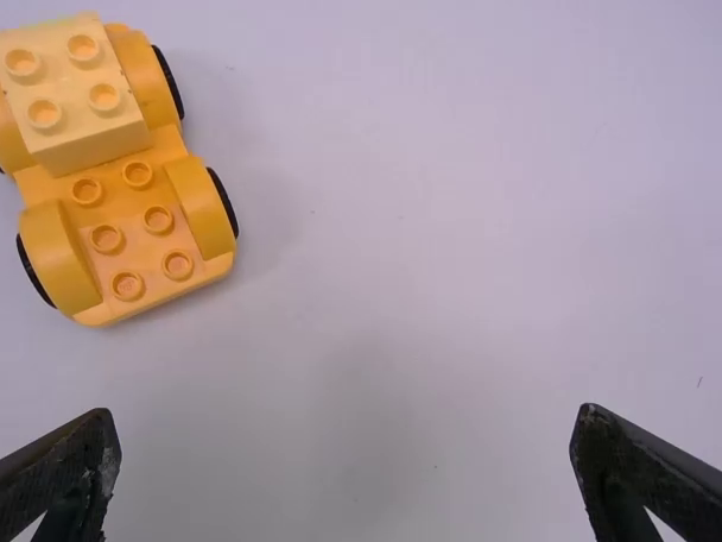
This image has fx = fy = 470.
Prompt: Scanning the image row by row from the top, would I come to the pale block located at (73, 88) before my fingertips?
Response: Yes.

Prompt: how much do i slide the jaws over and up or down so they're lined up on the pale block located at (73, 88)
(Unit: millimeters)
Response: Just 78 millimeters left and 60 millimeters up.

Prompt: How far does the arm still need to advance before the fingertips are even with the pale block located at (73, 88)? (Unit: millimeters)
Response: Approximately 69 millimeters.

